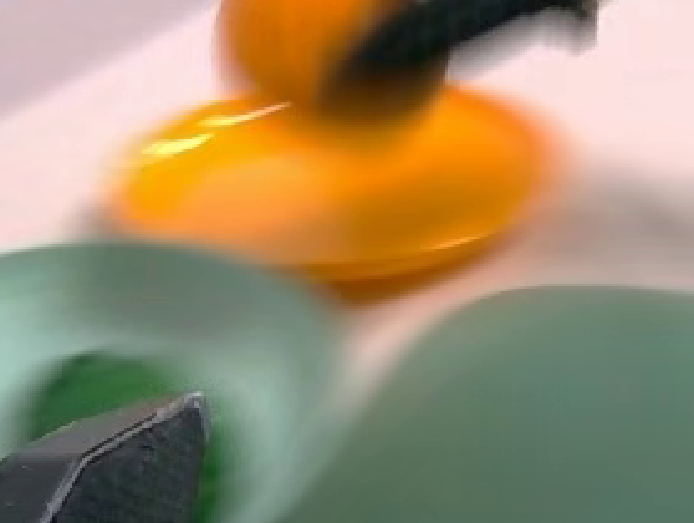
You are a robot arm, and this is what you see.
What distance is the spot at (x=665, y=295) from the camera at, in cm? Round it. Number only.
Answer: 35
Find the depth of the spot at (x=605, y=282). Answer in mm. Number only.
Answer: 366
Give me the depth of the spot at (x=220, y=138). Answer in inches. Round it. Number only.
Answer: 20
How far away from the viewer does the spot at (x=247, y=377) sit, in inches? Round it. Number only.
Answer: 13
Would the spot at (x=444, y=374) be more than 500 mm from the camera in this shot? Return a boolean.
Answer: false
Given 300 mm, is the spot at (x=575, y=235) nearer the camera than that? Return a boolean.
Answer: false
